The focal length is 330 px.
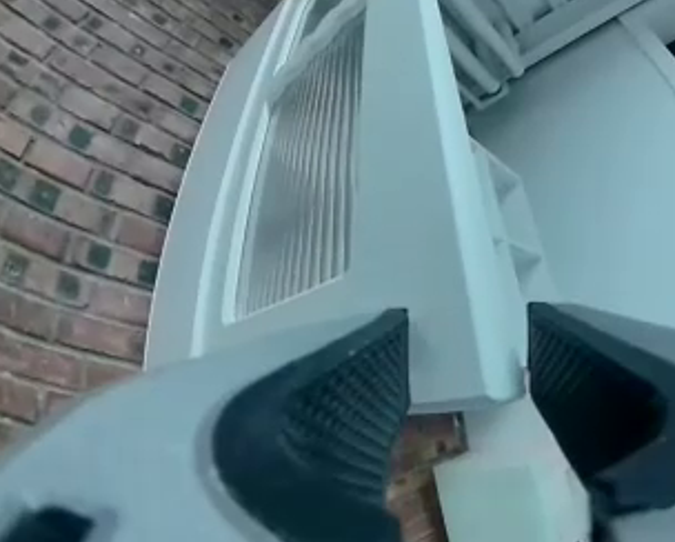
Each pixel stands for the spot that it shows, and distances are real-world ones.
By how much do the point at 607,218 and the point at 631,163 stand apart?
0.264 metres

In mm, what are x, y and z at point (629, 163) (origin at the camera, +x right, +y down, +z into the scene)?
(1147, -358, 952)

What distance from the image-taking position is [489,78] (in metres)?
1.269

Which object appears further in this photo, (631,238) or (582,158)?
(582,158)

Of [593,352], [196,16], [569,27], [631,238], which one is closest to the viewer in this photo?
[593,352]

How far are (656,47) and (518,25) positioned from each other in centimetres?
77.9

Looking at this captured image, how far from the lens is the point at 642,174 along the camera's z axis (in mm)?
906

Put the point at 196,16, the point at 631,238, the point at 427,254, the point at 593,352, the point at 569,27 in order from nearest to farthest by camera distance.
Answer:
the point at 593,352
the point at 427,254
the point at 196,16
the point at 631,238
the point at 569,27

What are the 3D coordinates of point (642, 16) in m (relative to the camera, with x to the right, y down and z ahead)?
(1.420, -1.151, 0.822)

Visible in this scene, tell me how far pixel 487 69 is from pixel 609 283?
3.644 ft

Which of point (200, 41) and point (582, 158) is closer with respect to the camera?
point (200, 41)

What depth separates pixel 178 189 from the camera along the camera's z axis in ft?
2.141

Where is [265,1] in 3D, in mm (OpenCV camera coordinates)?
(-299, -819, 884)

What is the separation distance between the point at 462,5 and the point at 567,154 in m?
0.820

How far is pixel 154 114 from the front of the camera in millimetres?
638

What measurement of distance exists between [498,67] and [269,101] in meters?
1.464

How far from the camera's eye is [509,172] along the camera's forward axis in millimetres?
1025

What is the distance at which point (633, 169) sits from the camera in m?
0.937

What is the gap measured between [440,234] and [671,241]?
1.326m

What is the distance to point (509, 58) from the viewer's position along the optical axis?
3.710ft

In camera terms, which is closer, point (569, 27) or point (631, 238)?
point (631, 238)

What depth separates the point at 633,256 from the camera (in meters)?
0.940

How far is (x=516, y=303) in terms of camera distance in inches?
30.41
